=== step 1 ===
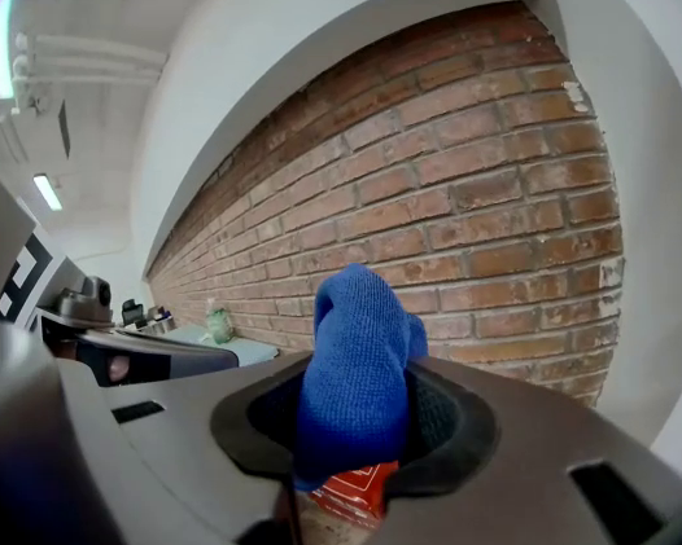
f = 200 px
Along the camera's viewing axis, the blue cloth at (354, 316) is 8.5 cm out.
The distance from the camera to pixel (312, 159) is 41.5 cm.
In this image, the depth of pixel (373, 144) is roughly 33.4 cm.
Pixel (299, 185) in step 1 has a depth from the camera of 45.6 cm.
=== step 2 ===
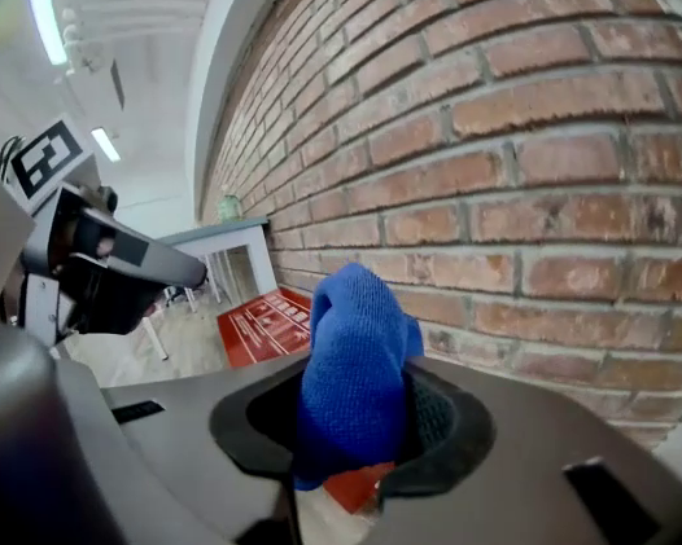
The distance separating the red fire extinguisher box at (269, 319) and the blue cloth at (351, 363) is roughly 33.8 cm.
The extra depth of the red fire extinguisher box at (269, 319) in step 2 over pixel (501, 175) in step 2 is 22.3 cm.
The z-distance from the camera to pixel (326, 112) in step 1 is 36.2 cm.
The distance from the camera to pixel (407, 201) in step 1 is 33.3 cm.
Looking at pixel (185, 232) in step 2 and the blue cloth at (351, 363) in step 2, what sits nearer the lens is the blue cloth at (351, 363) in step 2.
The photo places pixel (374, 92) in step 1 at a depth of 29.6 cm.
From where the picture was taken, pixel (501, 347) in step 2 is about 20.0 cm away.
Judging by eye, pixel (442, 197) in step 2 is 20.6 cm from the camera.
